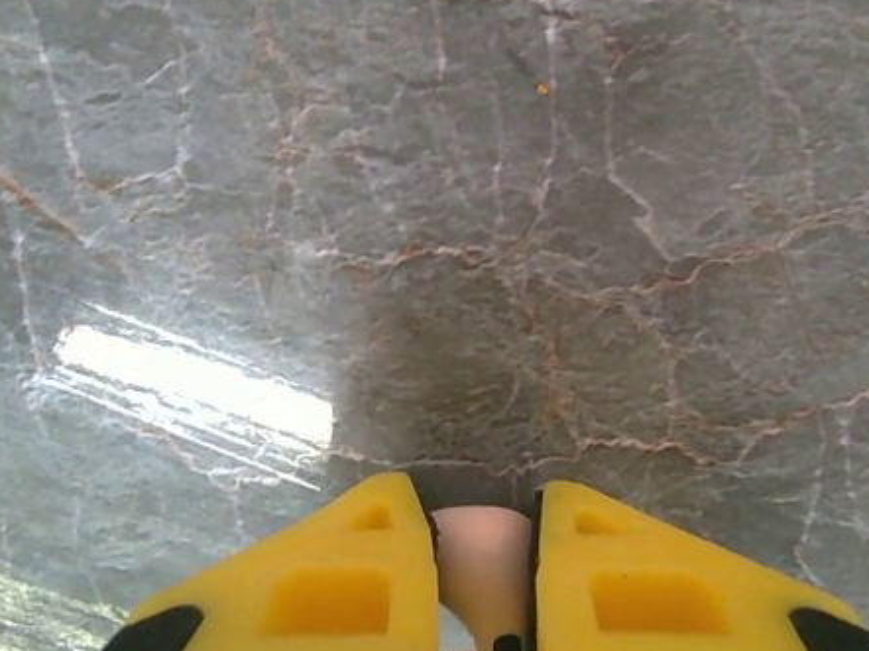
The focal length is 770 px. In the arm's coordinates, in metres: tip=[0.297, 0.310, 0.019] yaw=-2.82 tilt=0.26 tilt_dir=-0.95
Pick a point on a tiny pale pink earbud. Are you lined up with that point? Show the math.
Tiny pale pink earbud: at (478, 567)
Spot straight below the gripper: (496, 522)
Offset right in the image: about -0.001 m
Offset up in the image: about -0.004 m
Image right, in the arm's axes = (cos(yaw), sin(yaw)) = (cos(-2.82), sin(-2.82)) = (-0.949, -0.316)
Image up, in the arm's axes = (-sin(yaw), cos(yaw)) = (0.316, -0.949)
Move = offset right * image right + offset up * image up = -0.001 * (-0.949, -0.316) + (-0.004) * (0.316, -0.949) = (0.000, 0.004) m
Target = tip + move = (0.297, 0.310) + (0.000, 0.004) = (0.297, 0.314) m
Length of the move = sqrt(0.000^2 + 0.004^2) = 0.004 m
Lined up (within 0.02 m)? 0.004 < 0.02, so yes
